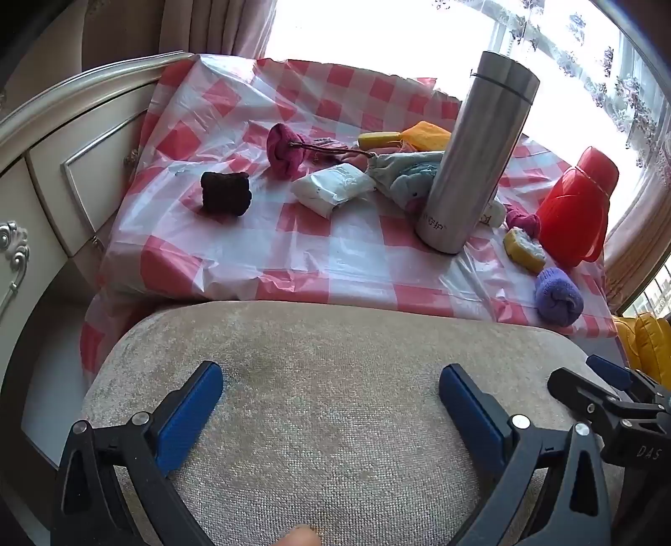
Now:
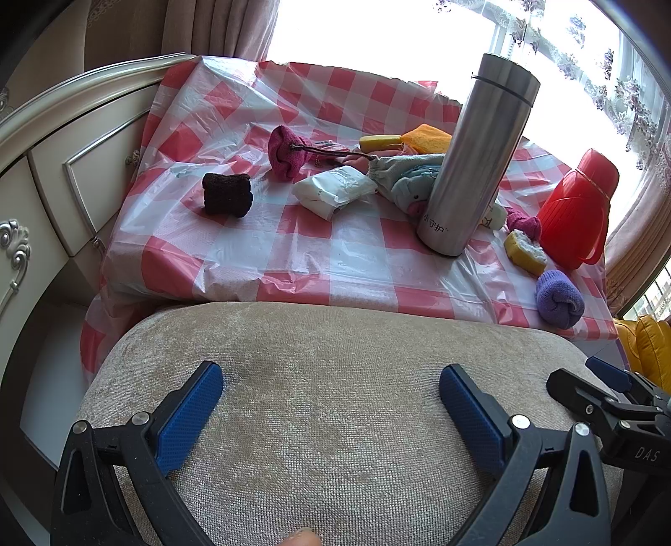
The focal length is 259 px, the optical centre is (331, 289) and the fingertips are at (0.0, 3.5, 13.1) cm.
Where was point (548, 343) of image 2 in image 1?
[547, 341]
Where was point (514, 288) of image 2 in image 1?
[513, 286]
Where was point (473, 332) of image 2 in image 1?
[472, 330]
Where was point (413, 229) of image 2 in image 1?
[412, 227]
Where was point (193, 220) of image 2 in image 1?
[191, 219]
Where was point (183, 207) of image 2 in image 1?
[182, 206]
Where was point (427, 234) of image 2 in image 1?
[426, 232]
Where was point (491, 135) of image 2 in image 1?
[490, 133]
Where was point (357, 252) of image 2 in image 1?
[356, 250]
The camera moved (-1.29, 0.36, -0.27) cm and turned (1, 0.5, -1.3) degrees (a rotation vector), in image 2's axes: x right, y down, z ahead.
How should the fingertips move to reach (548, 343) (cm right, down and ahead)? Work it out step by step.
In image 1: (547, 341)
Lens distortion: too large to triangulate
Estimated depth ≈ 14.6 cm
Right of the camera ≈ 17.0 cm
Down from the camera ≈ 4.2 cm
From the fingertips = (right, down, depth) - fingertips = (17.0, 4.2, 14.6) - (0.0, 3.5, 13.1) = (17.0, 0.7, 1.5) cm
Between the fingers? no
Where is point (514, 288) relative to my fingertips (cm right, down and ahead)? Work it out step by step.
In image 1: (513, 286)
Lens distortion: too large to triangulate
Estimated depth ≈ 25.4 cm
Right of the camera ≈ 22.0 cm
Down from the camera ≈ -0.2 cm
From the fingertips = (right, down, depth) - fingertips = (22.0, -0.2, 25.4) - (0.0, 3.5, 13.1) = (22.0, -3.7, 12.3) cm
Between the fingers? no
